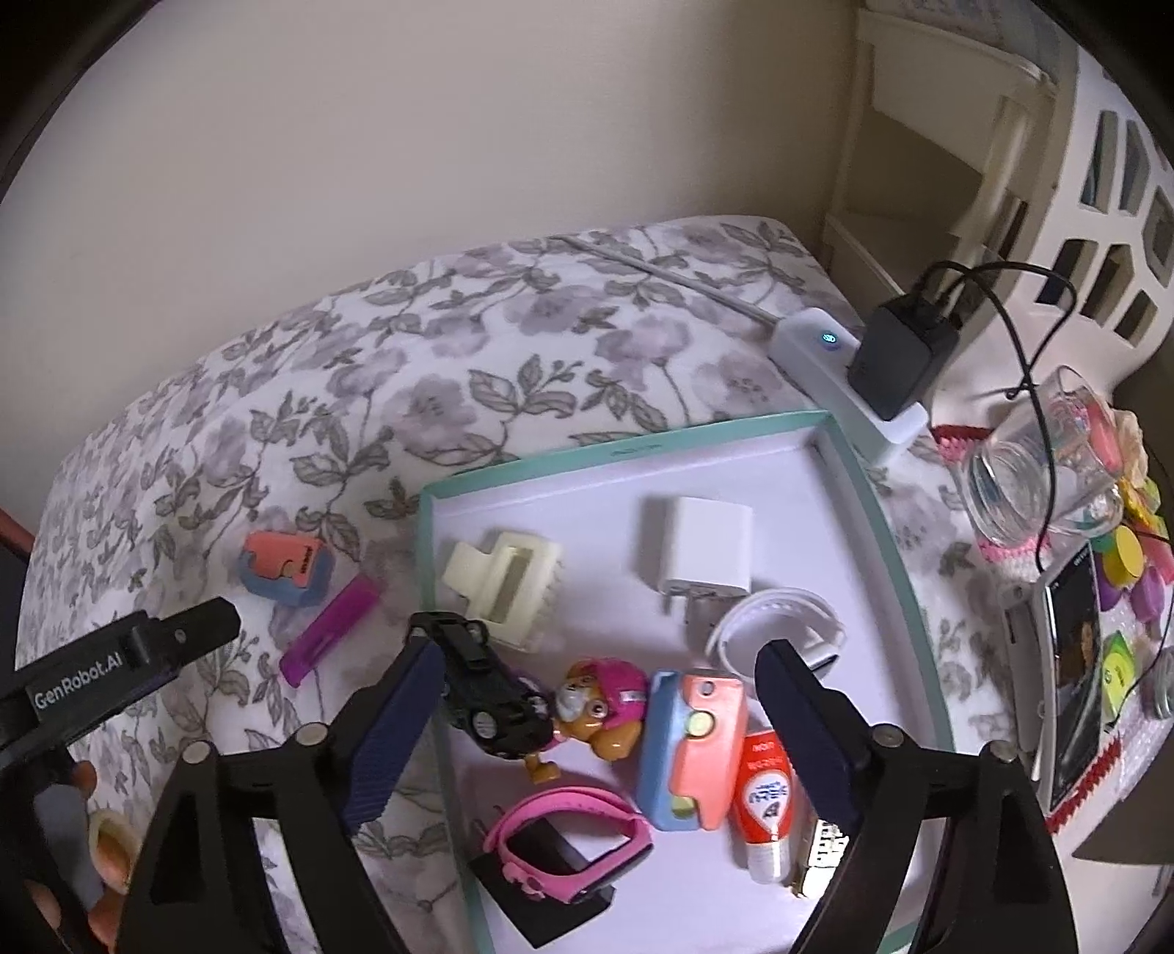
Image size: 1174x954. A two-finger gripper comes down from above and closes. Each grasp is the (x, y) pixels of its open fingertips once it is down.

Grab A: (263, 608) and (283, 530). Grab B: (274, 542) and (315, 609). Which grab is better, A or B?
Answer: A

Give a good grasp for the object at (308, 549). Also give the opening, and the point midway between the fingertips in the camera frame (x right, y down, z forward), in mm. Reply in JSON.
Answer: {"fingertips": [[273, 618], [302, 525]], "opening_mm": 65, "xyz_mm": [-198, 35, 240]}

